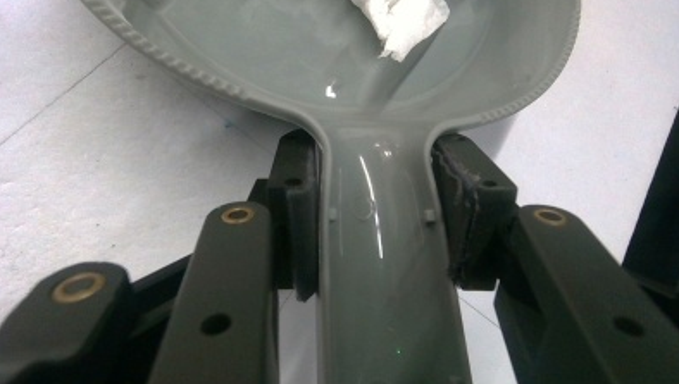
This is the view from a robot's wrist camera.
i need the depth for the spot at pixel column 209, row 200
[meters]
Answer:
0.119 m
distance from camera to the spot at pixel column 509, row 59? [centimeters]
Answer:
13.9 cm
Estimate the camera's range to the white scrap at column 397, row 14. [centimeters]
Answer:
14.6 cm
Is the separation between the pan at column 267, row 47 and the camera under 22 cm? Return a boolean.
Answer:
True
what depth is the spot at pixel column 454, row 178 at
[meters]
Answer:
0.087 m
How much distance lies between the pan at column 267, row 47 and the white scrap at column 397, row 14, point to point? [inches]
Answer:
2.1 in
